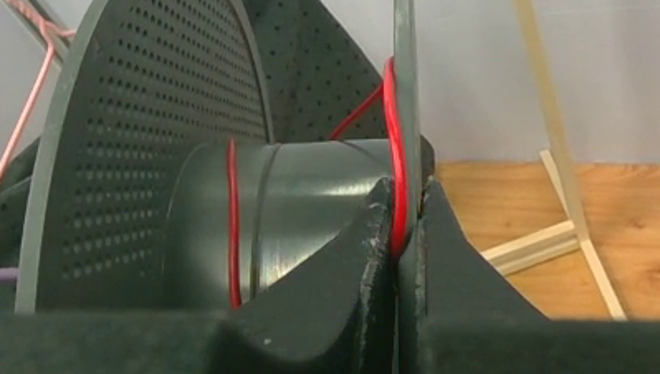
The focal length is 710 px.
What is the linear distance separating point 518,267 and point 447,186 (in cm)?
16.9

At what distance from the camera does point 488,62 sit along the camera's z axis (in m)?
0.784

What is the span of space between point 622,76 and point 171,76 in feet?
2.166

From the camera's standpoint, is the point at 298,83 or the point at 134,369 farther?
the point at 298,83

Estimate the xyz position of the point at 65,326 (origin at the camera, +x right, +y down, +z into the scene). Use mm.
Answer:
(-12, 6, 36)

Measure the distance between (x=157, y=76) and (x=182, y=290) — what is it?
5.0 cm

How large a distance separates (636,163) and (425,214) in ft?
2.570

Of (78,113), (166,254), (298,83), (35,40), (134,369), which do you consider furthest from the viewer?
(35,40)

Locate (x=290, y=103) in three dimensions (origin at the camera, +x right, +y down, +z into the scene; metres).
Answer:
(-0.034, -0.079, 0.669)

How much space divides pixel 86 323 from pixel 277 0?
61.5 centimetres

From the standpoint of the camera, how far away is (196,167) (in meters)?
0.184

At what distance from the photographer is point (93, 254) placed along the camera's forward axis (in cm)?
14.7

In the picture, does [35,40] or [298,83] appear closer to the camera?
[298,83]

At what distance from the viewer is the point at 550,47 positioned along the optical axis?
2.404 ft

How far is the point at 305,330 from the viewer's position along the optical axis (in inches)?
3.09

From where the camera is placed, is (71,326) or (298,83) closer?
(71,326)

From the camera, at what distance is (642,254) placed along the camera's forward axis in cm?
74.4

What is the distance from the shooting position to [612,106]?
767 mm

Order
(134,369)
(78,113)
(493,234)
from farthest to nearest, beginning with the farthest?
(493,234), (78,113), (134,369)

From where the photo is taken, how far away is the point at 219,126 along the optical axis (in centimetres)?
20.4

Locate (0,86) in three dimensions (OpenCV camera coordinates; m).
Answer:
(-0.421, -0.134, 0.982)

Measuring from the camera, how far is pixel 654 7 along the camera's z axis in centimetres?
64.4

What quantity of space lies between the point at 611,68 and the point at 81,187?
69.0 centimetres
